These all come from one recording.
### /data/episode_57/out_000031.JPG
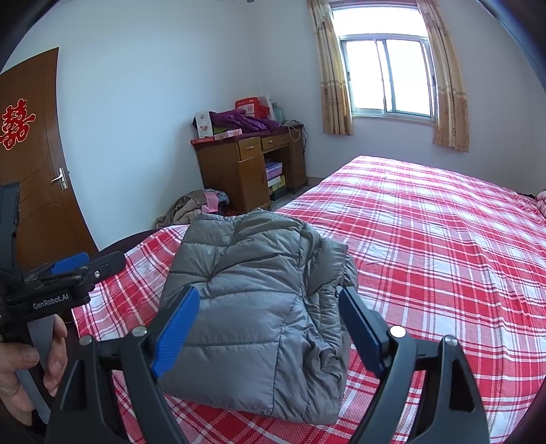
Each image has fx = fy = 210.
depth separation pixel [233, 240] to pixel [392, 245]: 8.0 centimeters
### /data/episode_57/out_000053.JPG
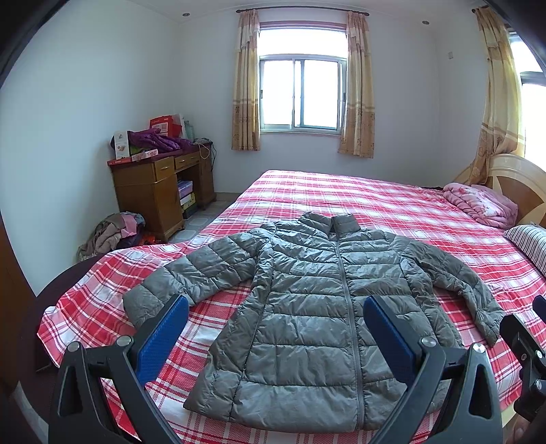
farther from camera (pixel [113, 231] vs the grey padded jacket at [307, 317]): pixel [113, 231]
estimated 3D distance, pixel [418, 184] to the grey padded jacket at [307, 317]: 251.4 centimeters
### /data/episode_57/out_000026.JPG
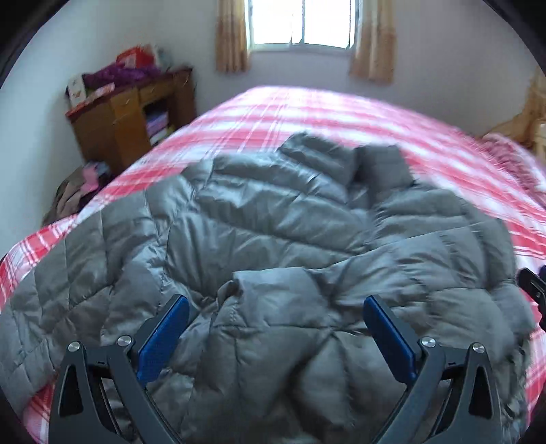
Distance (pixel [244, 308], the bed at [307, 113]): 60.2 centimeters
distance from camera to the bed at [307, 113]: 55.1 centimeters
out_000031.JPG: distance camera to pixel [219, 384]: 15.6 centimeters
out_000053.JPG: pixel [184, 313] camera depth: 10.6 centimeters
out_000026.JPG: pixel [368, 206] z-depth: 23.2 centimeters
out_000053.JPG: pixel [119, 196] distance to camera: 152.7 centimeters
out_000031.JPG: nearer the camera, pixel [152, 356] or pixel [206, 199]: pixel [152, 356]
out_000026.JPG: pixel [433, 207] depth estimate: 21.2 centimeters
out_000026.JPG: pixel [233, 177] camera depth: 22.4 centimeters
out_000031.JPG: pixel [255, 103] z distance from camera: 192.8 centimeters
